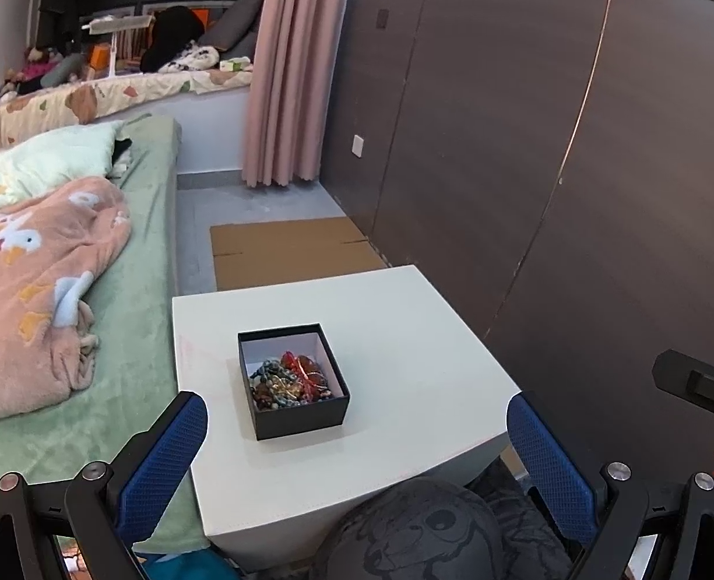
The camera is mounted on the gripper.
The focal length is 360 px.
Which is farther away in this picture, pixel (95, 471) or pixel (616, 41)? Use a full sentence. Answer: Of pixel (95, 471) and pixel (616, 41), the one sitting further away is pixel (616, 41).
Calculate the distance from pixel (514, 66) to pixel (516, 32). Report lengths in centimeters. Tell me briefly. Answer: The distance from pixel (514, 66) to pixel (516, 32) is 10.3cm.
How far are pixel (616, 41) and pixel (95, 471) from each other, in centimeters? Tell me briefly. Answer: Between pixel (616, 41) and pixel (95, 471), the distance is 92.5cm.
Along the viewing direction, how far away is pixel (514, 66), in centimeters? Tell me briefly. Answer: Pixel (514, 66) is at a depth of 74.0cm.
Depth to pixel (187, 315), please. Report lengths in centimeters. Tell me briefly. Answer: The depth at pixel (187, 315) is 49.0cm.
